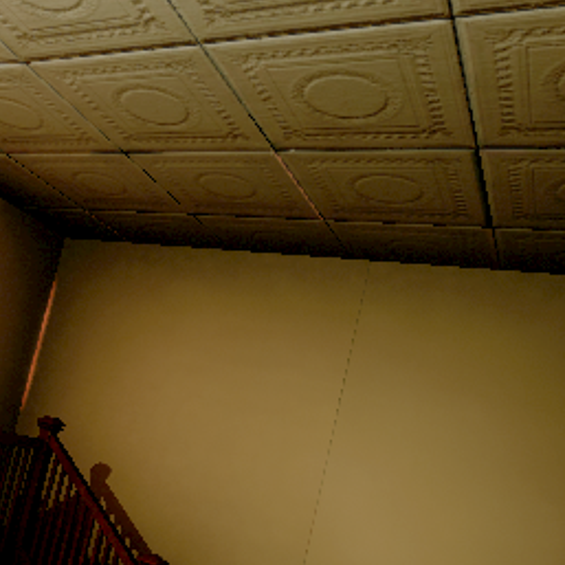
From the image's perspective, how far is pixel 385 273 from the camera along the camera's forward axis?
554 centimetres

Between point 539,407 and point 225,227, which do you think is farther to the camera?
point 225,227

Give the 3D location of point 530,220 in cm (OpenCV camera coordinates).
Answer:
(131, -31, 442)

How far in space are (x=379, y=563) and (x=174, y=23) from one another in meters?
3.69

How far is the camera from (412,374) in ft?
17.2

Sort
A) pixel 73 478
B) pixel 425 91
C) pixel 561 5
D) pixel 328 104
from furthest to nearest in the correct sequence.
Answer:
pixel 73 478 > pixel 328 104 > pixel 425 91 > pixel 561 5

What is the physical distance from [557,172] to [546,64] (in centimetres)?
92

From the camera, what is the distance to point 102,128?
162 inches

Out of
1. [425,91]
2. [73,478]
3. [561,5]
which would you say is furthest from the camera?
[73,478]

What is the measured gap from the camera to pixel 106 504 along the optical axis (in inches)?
221

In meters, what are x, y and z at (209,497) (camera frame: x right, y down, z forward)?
(-0.57, 1.69, 5.38)

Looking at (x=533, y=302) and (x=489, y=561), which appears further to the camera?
(x=533, y=302)

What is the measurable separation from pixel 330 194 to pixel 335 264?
4.06 feet

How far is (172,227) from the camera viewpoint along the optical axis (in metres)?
5.70

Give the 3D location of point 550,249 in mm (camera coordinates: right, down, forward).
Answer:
(1533, -161, 4787)

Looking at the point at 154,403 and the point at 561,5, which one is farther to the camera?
the point at 154,403

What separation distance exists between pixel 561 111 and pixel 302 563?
334 cm

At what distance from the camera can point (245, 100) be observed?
3564 mm

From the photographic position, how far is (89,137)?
4264 millimetres

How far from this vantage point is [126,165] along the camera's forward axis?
15.1 feet

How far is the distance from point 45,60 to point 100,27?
19.9 inches

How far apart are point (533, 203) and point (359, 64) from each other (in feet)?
4.94

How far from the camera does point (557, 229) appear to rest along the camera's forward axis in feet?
14.7
